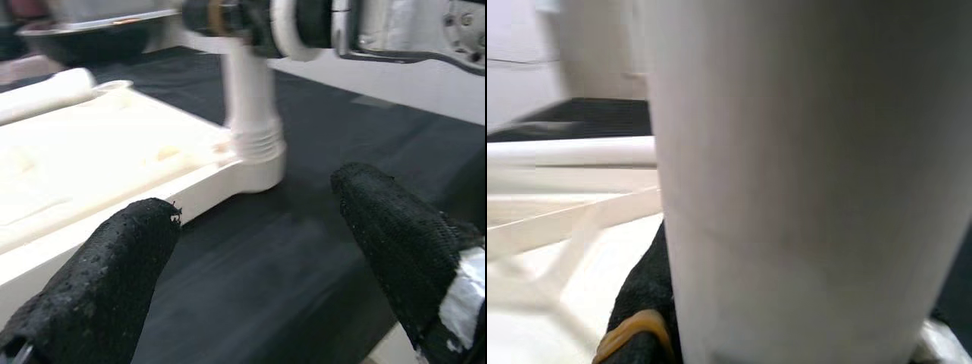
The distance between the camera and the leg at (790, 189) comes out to 4.9 cm.
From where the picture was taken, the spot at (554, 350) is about 16.2 cm away.
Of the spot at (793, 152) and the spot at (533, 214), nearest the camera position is the spot at (793, 152).
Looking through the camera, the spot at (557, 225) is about 23.7 cm away.
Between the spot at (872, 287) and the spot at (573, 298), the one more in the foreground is the spot at (872, 287).
